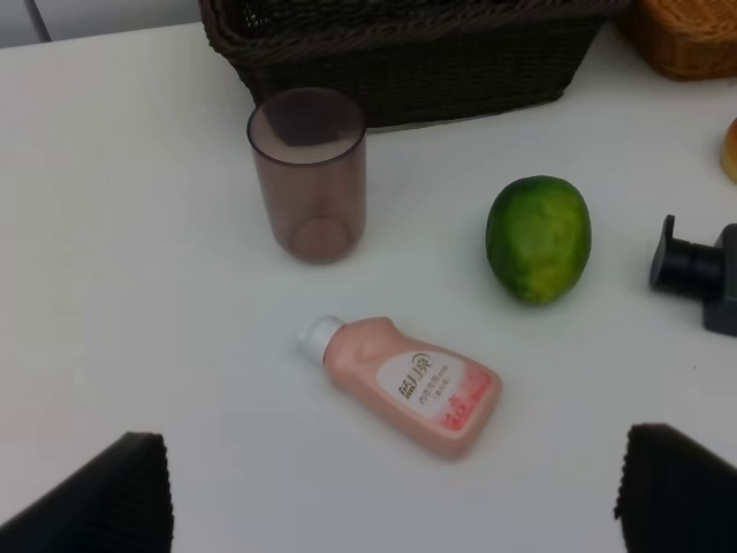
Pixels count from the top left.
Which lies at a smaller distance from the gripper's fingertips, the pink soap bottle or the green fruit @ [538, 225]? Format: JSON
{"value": "pink soap bottle"}
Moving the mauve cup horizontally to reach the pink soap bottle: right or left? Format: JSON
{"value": "right"}
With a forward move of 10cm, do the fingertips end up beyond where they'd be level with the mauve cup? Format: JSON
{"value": false}
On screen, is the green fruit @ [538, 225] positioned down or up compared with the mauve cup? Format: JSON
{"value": "down"}
